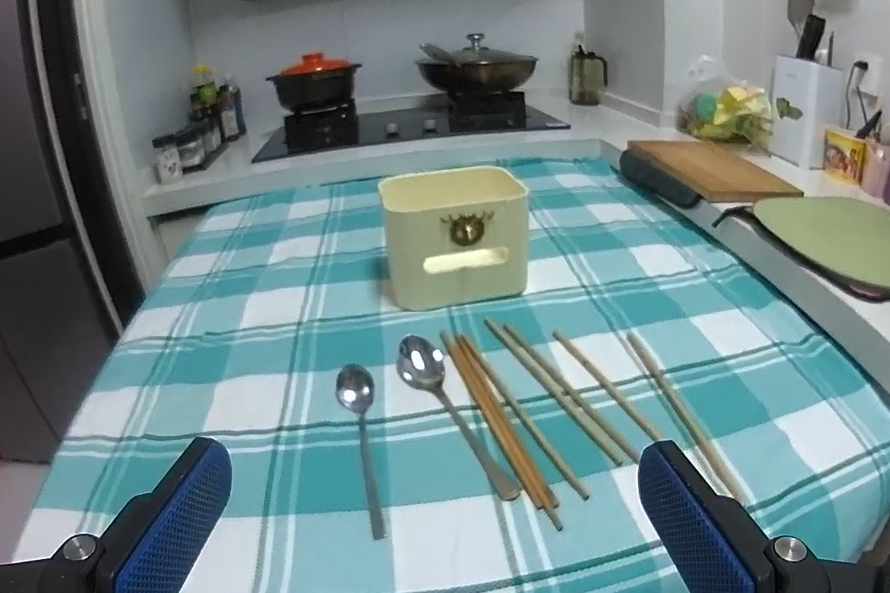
front-most of the wooden board at pixel (710, 168), the green board at pixel (837, 222) - the green board
the cream utensil box at pixel (455, 229)–the small spoon at pixel (354, 386) distance - 7.8 inches
farther from viewpoint the small spoon at pixel (354, 386) vs the cream utensil box at pixel (455, 229) - the cream utensil box
the cream utensil box at pixel (455, 229) span across - 6.2 inches
